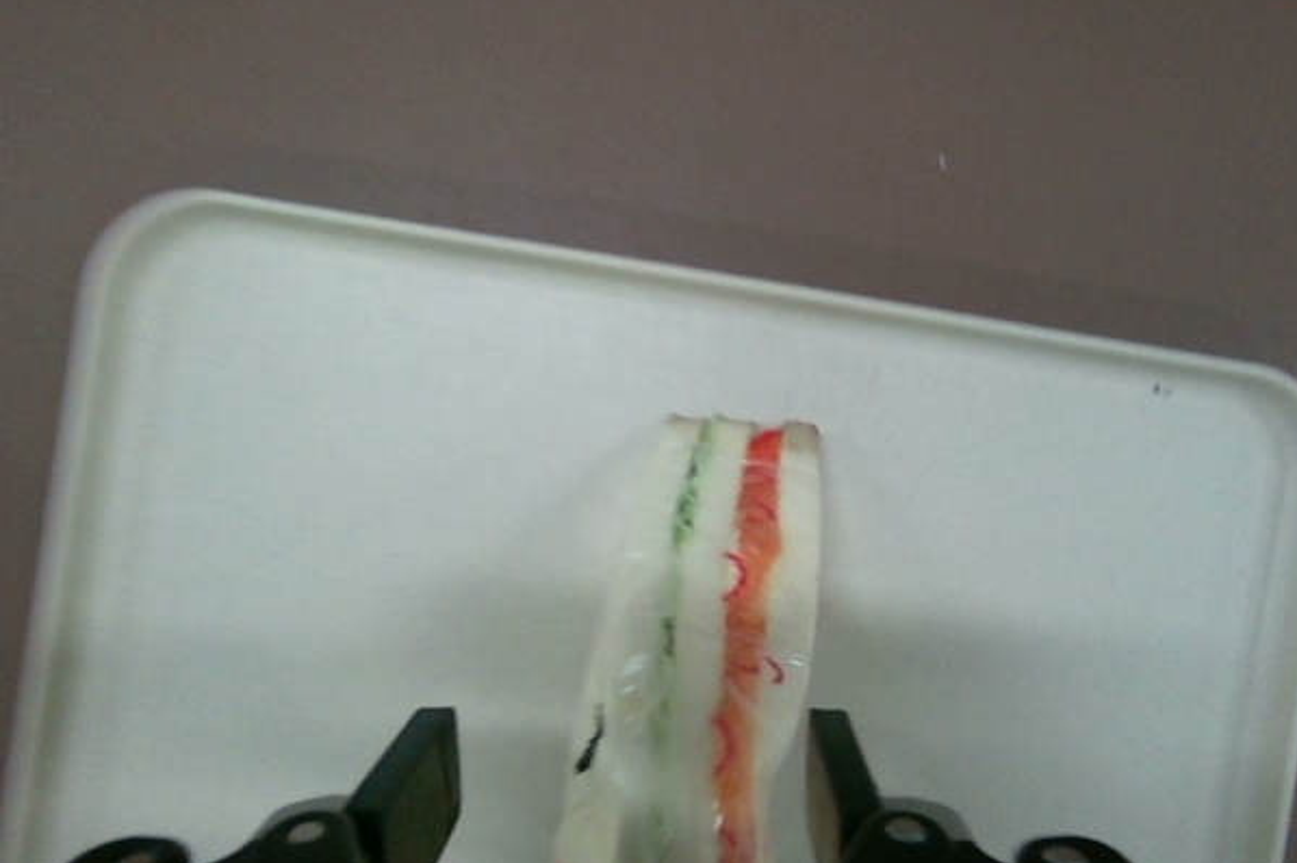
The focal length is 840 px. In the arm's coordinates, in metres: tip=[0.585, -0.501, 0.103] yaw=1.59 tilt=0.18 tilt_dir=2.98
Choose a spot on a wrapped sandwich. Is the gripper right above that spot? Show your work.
Wrapped sandwich: at (708, 686)
Where the gripper would land: (643, 692)
Error right in the image ≈ 0.016 m
Error up in the image ≈ 0.002 m
Image right, in the arm's axes = (cos(yaw), sin(yaw)) = (cos(1.59), sin(1.59)) = (-0.019, 1.000)
Image up, in the arm's axes = (-sin(yaw), cos(yaw)) = (-1.000, -0.019)
Move = error right * image right + error up * image up = 0.016 * (-0.019, 1.000) + 0.002 * (-1.000, -0.019) = (-0.002, 0.016) m
New position = tip + move = (0.585, -0.501) + (-0.002, 0.016) = (0.583, -0.485) m
Distance to move = sqrt((-0.002)^2 + 0.016^2) = 0.016 m
Lined up (within 0.02 m)? 0.016 < 0.02, so yes
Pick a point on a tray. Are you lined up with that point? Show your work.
Tray: at (328, 484)
Where the gripper would land: (643, 692)
Error right in the image ≈ -0.097 m
Error up in the image ≈ 0.051 m
Image right, in the arm's axes = (cos(yaw), sin(yaw)) = (cos(1.59), sin(1.59)) = (-0.019, 1.000)
Image up, in the arm's axes = (-sin(yaw), cos(yaw)) = (-1.000, -0.019)
Move = error right * image right + error up * image up = -0.097 * (-0.019, 1.000) + 0.051 * (-1.000, -0.019) = (-0.049, -0.098) m
New position = tip + move = (0.585, -0.501) + (-0.049, -0.098) = (0.536, -0.599) m
Distance to move = sqrt((-0.049)^2 + (-0.098)^2) = 0.110 m
Lined up (within 0.02 m)? 0.110 >= 0.02, so no
